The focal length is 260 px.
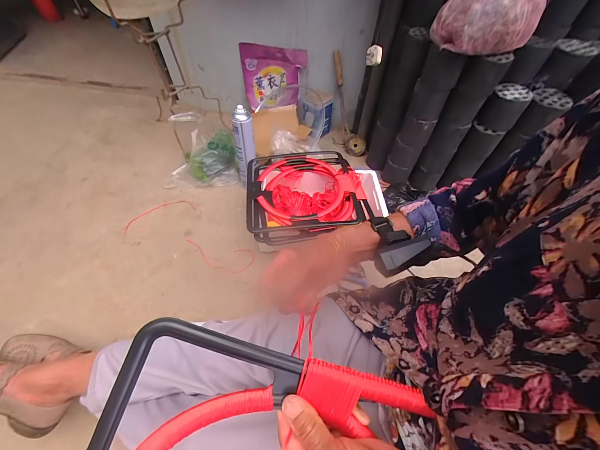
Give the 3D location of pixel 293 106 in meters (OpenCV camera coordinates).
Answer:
(-0.030, -0.543, 1.185)

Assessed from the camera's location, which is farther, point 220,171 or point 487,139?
point 220,171

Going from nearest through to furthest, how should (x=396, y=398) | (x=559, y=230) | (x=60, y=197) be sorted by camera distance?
(x=559, y=230) → (x=396, y=398) → (x=60, y=197)

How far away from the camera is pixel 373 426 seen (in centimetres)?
30.5

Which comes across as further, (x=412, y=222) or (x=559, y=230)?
(x=412, y=222)

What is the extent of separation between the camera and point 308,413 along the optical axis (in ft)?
0.72

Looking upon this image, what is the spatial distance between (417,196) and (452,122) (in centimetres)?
26.2

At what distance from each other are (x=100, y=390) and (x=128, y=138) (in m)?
1.19

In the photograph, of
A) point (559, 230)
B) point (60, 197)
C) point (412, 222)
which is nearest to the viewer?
point (559, 230)

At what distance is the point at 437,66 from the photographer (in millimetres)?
702

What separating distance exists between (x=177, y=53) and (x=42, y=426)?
53.48 inches

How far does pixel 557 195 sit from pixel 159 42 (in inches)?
60.14

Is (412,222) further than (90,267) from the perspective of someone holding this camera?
No

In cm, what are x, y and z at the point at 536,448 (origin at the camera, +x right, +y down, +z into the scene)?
(15.1, 14.3, 16.5)

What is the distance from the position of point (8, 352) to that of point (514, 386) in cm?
84.7

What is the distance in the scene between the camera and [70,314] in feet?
2.39

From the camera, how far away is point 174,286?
77.1 cm

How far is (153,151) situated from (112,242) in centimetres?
50.2

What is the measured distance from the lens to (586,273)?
0.16 m

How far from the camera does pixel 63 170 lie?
107.1 centimetres

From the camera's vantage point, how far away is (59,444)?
1.756ft

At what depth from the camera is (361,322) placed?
1.176 feet

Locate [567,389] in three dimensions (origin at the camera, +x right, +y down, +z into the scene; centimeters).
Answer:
(15.2, 9.3, 14.7)
